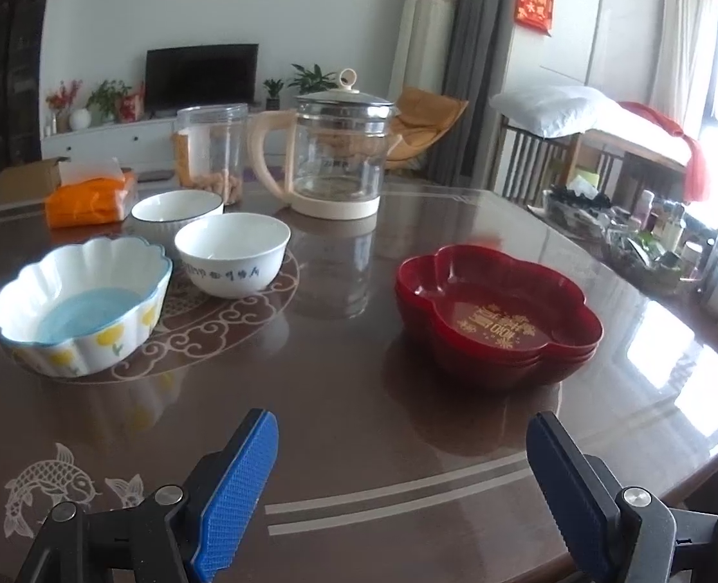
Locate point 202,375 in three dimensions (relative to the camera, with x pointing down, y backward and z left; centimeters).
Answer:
(6.1, -27.7, 11.8)

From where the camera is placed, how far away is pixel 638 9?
1973 millimetres

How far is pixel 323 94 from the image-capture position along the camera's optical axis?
1.708ft

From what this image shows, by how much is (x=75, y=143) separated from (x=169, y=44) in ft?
3.285

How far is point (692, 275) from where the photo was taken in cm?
67.8

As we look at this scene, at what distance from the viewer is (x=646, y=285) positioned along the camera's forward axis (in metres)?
0.619

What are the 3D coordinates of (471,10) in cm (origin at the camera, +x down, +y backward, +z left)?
(-195.5, -215.8, -71.3)

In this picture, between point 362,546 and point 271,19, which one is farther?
point 271,19

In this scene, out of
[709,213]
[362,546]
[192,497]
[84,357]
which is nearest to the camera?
[192,497]

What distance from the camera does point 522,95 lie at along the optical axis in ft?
5.737

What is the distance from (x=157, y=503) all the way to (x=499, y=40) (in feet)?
9.144

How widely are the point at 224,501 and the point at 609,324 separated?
0.454 m

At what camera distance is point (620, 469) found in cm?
21.9

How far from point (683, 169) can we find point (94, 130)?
4141 mm

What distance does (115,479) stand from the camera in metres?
0.188

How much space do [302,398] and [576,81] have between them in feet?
9.847

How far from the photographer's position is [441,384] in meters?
0.295

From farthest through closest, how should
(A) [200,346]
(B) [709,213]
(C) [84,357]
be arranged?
(B) [709,213]
(A) [200,346]
(C) [84,357]

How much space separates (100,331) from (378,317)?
0.240m

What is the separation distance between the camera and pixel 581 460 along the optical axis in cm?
7.8

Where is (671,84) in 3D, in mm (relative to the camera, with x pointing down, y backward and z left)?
(-1673, -2050, -2356)

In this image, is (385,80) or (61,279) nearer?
(61,279)

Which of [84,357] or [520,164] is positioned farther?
[520,164]
